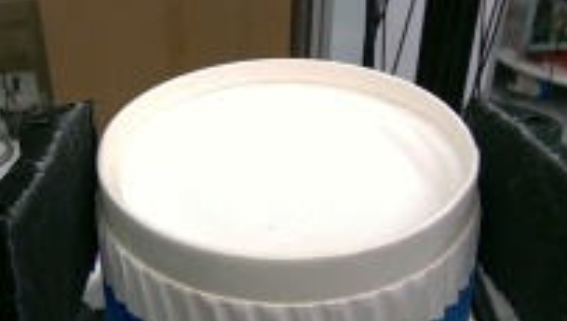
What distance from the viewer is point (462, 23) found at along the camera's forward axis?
1.225 metres

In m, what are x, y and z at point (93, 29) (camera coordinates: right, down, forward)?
(-0.523, -0.360, 1.639)

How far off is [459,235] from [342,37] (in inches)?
67.86

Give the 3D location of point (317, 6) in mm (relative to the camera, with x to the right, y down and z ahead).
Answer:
(93, -446, 1791)

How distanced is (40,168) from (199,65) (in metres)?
1.708

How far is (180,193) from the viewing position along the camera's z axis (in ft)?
0.284

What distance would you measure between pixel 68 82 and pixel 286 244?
1.737 m

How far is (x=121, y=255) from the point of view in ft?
0.273

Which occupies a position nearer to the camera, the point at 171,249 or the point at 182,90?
the point at 171,249

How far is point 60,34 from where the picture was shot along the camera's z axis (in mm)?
1624

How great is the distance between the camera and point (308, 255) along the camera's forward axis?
2.92 inches

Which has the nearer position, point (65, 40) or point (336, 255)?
point (336, 255)

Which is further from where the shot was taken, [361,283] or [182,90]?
[182,90]

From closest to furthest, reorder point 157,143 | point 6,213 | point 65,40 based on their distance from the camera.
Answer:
1. point 6,213
2. point 157,143
3. point 65,40

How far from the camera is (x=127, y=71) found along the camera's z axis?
1.710 meters

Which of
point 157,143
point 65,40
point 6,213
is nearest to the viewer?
point 6,213

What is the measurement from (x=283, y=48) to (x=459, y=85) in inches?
26.47

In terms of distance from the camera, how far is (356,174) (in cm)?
9.3

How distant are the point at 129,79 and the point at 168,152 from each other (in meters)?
1.694

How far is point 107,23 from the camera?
1640 mm

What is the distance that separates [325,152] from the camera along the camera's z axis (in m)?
0.098

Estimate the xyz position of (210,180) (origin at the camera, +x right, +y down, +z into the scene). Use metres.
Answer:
(-0.011, 0.003, 0.090)
